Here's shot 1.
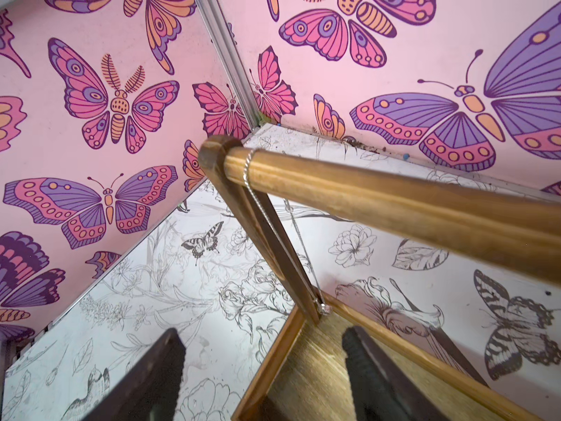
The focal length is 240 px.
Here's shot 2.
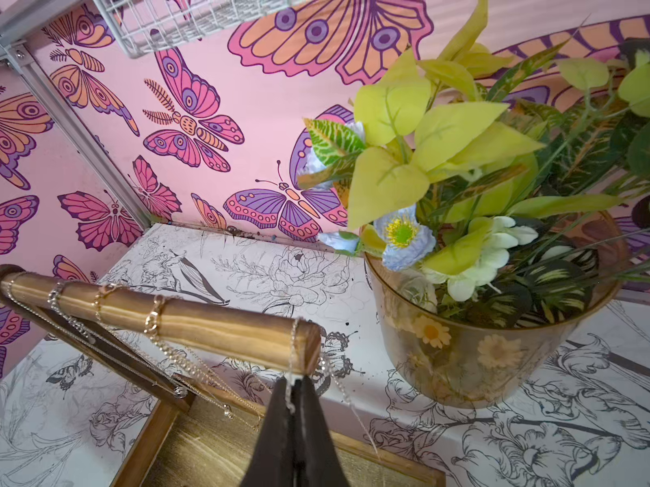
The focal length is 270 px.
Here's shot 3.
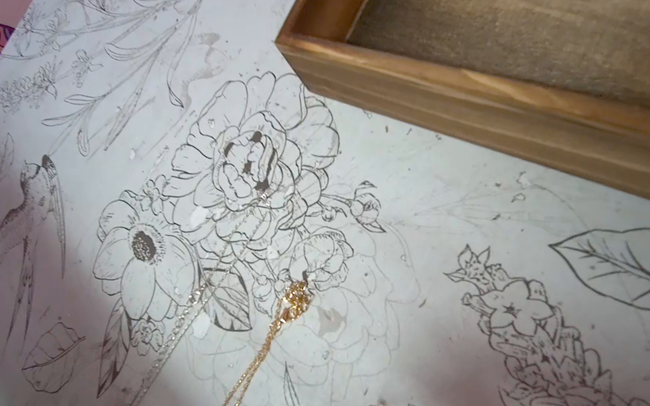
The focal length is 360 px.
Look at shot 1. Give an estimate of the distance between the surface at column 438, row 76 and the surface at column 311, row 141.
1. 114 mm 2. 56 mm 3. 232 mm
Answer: 3.
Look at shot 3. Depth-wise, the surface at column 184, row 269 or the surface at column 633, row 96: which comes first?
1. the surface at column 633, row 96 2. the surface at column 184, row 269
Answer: 1.
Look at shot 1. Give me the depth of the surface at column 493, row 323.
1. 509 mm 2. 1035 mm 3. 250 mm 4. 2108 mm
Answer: 3.
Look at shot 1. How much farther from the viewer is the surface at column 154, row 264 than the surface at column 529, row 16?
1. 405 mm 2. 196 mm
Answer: 2.
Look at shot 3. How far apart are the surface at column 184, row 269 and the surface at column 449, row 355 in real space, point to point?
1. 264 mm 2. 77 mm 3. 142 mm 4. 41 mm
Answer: 3.
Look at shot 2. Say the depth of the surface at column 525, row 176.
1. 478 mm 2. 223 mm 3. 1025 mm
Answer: 2.
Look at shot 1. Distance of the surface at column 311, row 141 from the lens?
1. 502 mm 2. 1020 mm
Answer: 1.
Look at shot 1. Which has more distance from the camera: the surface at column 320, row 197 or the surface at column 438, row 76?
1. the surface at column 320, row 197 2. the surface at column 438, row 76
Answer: 2.
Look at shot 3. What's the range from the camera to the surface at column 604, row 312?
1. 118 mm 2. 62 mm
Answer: 1.
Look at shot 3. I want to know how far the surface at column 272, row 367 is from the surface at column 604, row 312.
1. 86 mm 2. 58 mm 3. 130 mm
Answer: 3.
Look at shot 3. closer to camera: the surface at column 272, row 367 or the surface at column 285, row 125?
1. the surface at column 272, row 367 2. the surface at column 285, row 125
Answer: 1.
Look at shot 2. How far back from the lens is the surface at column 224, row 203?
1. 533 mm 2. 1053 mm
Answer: 1.
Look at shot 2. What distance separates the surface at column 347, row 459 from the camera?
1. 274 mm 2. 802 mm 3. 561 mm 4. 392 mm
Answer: 1.
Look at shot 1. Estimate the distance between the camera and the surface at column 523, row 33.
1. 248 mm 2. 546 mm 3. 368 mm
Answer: 1.
